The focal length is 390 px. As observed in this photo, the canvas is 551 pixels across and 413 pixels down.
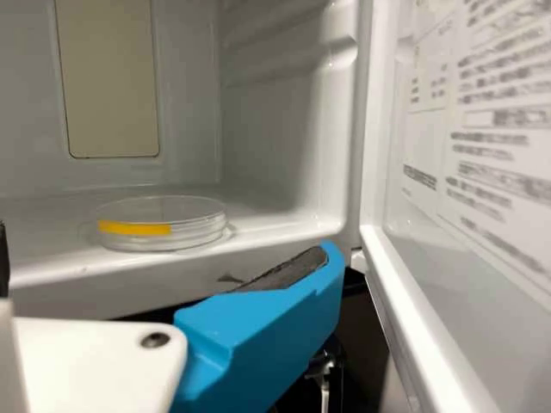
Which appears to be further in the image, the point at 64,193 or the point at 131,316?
the point at 64,193

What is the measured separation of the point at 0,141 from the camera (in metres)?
0.346

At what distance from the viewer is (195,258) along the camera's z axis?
22.3 centimetres

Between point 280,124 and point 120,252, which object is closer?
point 120,252

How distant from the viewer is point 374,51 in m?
0.255

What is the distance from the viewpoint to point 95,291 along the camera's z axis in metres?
0.202

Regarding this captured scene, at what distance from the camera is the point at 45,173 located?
0.366 m

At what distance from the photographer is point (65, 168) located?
373 mm

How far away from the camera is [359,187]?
27.4cm

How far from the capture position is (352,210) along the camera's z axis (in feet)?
0.905

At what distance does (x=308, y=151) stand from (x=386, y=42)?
0.093 meters

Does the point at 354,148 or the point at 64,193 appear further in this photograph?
the point at 64,193

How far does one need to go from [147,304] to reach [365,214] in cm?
15.4

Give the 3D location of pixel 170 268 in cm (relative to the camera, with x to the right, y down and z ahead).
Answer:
(-5.8, 3.5, 21.7)

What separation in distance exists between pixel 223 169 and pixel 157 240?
0.236 m

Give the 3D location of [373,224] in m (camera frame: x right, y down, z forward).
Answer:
(0.068, 0.013, 0.271)

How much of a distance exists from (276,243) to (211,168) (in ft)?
0.707

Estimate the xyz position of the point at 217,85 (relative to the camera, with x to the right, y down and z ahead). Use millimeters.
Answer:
(-63, -132, 427)

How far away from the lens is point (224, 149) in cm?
44.1

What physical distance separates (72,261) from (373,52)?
0.220 metres

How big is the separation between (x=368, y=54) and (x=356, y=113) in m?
0.038
